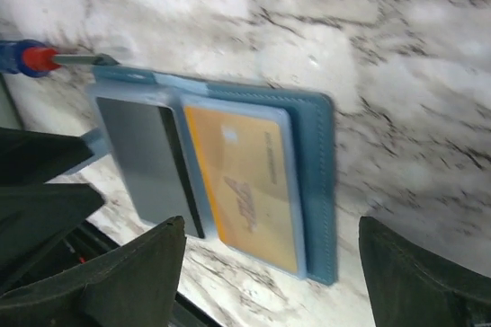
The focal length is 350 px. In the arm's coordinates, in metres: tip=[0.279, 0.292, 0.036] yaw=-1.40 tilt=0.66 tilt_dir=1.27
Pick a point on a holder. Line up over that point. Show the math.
Holder: pixel (320, 185)
Going straight down, the gripper lands at: (290, 207)
Offset right in the image ≈ 0.011 m
Offset up in the image ≈ 0.011 m
Image right, in the arm's axes = (cos(yaw), sin(yaw)) = (cos(-1.40), sin(-1.40)) = (0.170, -0.985)
Image up, in the arm's axes = (-sin(yaw), cos(yaw)) = (0.985, 0.170)
Move = offset right × image right + offset up × image up = 0.011 × (0.170, -0.985) + 0.011 × (0.985, 0.170) = (0.013, -0.009) m
Goal = tip + move = (0.279, 0.292) + (0.013, -0.009) = (0.292, 0.283) m
Length of the move = √(0.013² + (-0.009)²) = 0.016 m
Lined up to begin with (within 0.02 m)? 0.016 < 0.02, so yes
